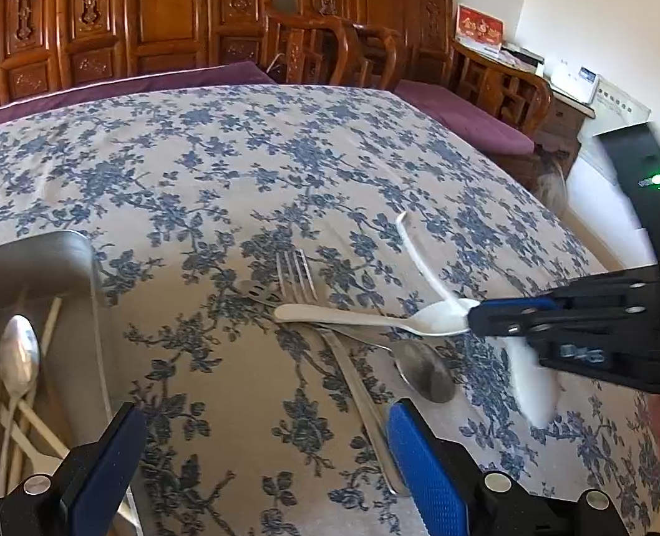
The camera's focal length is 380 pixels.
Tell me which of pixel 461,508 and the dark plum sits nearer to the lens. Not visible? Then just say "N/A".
N/A
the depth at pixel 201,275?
About 26.4 cm.
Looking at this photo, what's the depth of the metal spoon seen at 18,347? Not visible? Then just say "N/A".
About 15.3 cm.
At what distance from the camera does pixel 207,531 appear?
About 14.2 cm.
